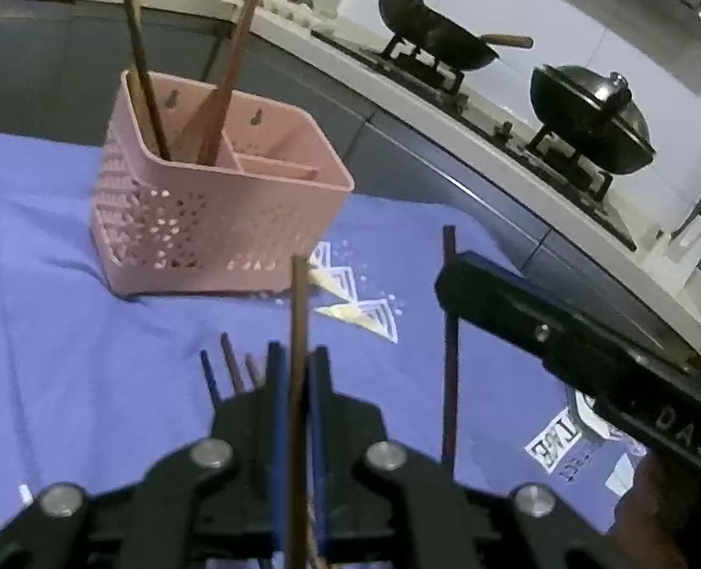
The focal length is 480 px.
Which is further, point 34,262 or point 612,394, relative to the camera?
point 34,262

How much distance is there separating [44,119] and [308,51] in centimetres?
49.5

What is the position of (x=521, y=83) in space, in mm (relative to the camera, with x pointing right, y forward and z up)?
(484, 1190, 541)

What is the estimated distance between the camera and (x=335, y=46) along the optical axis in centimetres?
88.3

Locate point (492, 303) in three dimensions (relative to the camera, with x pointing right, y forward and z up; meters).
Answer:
(0.045, 0.150, -0.006)

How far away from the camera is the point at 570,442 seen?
44.0cm

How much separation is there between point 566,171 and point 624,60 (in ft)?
1.513

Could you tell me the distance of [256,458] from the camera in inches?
3.14

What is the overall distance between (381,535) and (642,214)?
4.438ft

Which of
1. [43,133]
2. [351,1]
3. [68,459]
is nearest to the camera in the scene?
[68,459]

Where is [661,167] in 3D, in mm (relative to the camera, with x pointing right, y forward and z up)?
(869, 1098, 301)

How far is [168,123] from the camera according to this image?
31.1 centimetres

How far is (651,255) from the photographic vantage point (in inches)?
32.41

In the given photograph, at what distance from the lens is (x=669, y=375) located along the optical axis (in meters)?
0.105

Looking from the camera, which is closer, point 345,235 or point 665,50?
point 345,235

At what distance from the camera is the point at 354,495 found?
0.075m

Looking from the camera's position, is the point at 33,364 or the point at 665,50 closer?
the point at 33,364

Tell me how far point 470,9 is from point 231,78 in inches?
44.72

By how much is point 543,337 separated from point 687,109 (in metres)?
1.320

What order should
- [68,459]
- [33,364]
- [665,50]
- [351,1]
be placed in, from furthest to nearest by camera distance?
1. [351,1]
2. [665,50]
3. [33,364]
4. [68,459]

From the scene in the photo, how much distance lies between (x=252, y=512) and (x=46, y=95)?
30.72 inches

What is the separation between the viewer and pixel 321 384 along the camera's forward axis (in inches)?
4.00

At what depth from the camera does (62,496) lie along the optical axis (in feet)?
0.205
